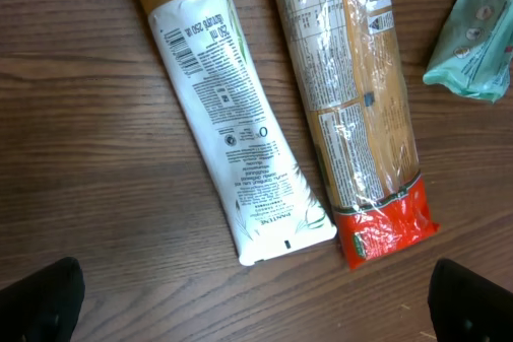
What's the planar correction from the current tool axis to the teal packet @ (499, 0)?
right: 197 millimeters, up: 72 millimeters

Compute the distance between the fingertips and the tube @ (277, 219).
131 millimeters

How far does the arm still need to advance before the fingertips are even with the teal packet?
218 millimeters

